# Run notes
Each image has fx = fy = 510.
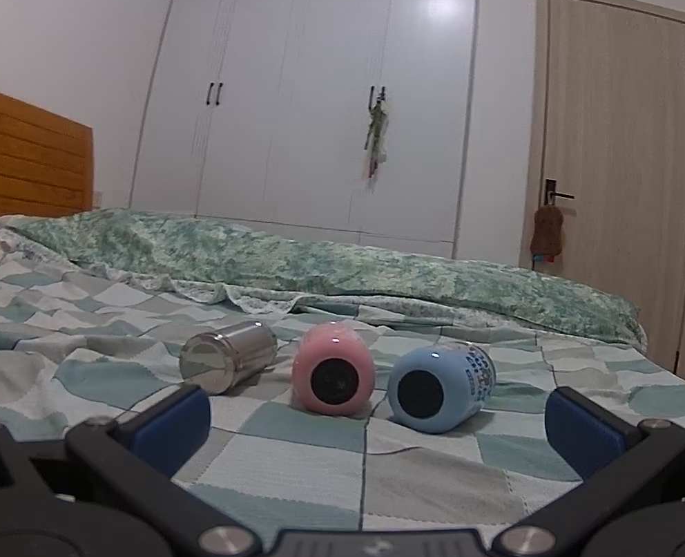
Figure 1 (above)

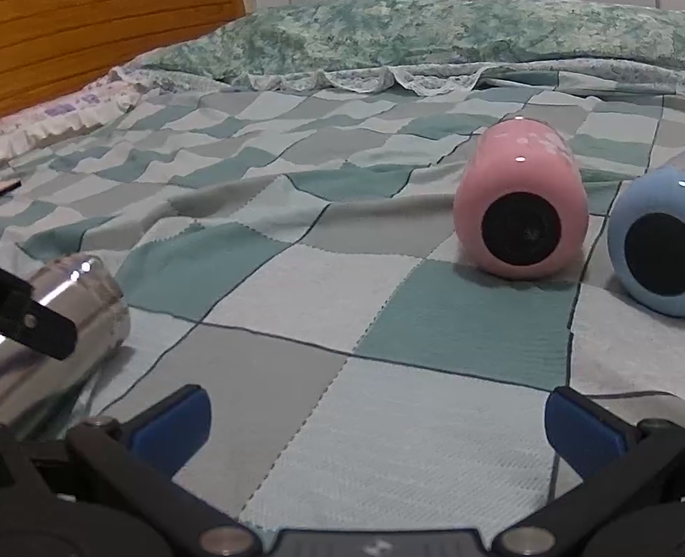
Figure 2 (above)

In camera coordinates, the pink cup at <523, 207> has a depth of 1 ft.
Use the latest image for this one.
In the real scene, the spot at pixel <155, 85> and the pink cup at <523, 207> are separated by 4 ft, point to point.
